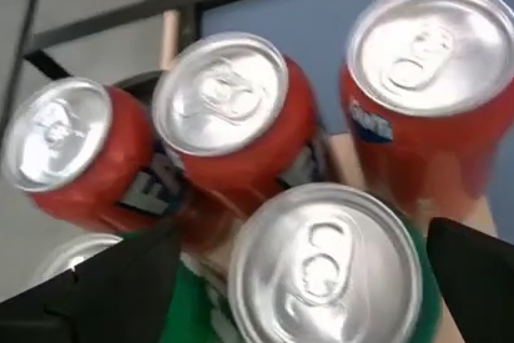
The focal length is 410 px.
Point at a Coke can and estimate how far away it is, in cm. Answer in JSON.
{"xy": [433, 70], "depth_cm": 12.9}
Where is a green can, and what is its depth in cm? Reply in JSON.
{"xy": [351, 245], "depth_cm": 10.9}
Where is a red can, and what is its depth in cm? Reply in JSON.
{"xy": [86, 161], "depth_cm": 16.1}
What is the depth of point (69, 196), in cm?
16.6
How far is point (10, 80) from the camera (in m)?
1.80
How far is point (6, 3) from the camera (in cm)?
209.0
